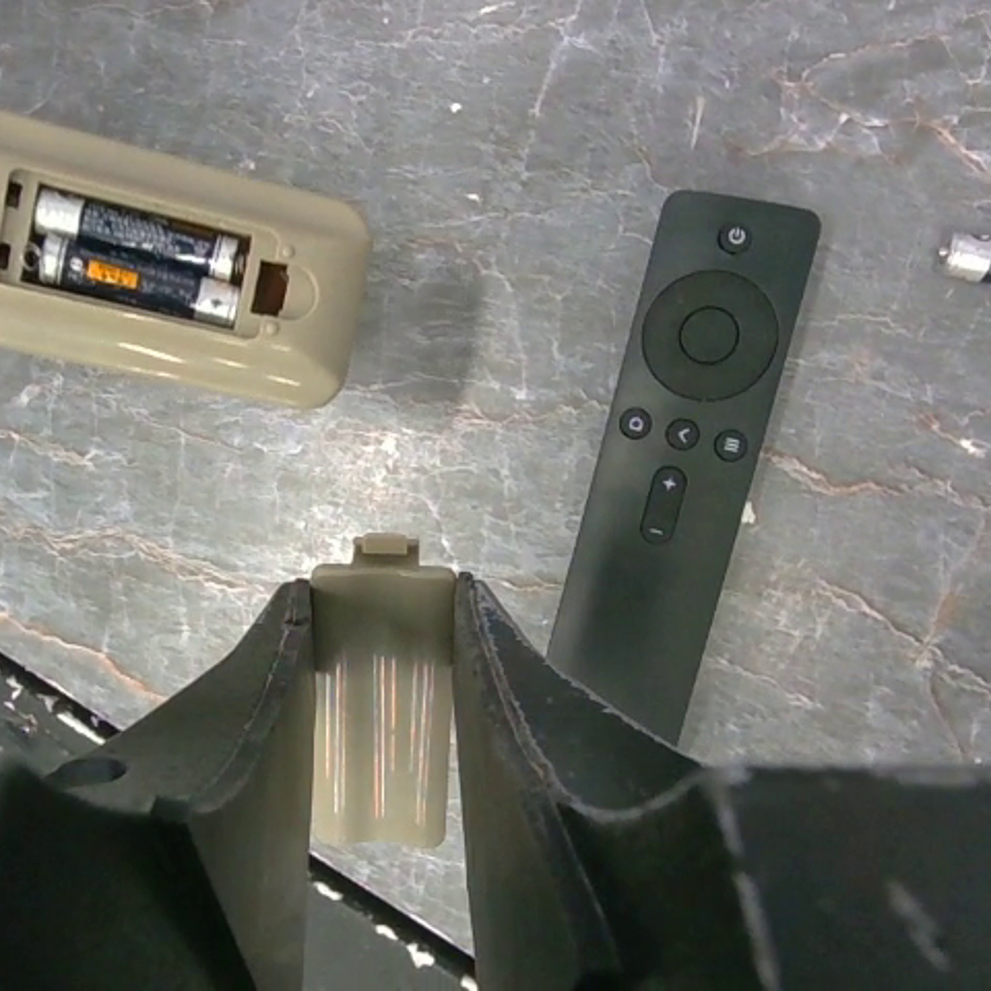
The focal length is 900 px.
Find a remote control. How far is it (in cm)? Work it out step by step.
Pixel: (731, 257)
Edge pixels: (603, 440), (750, 479)
Size in the image = √((750 - 603)² + (479 - 440)²) = 152 px
True size ≈ 3.7 cm
Distance = focal length × true size / size in the image = 900 × 3.7 / 152 = 21.9 cm
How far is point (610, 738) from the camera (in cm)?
8.3
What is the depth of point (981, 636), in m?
0.218
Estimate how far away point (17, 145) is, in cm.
18.4
